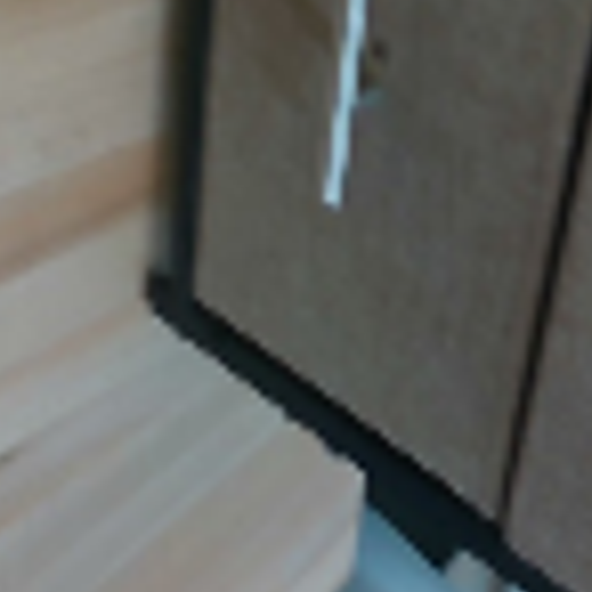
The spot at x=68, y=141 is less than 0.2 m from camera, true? no
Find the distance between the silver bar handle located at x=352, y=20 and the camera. about 0.454 m
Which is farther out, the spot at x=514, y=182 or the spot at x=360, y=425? the spot at x=360, y=425
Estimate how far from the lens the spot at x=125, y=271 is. about 0.577 m
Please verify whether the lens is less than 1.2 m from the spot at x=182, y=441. yes
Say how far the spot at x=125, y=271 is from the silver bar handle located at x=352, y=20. about 0.193 m
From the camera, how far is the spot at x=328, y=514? about 0.890 m
